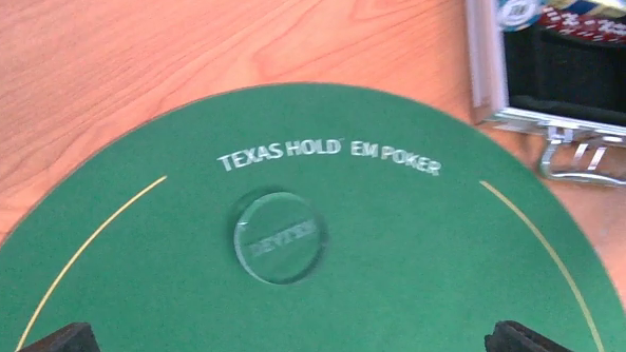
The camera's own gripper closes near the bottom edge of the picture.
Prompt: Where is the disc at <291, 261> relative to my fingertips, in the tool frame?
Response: Right by 0.1 cm / down by 8.1 cm / forward by 15.8 cm.

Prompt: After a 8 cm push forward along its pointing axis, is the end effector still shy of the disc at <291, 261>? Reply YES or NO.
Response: YES.

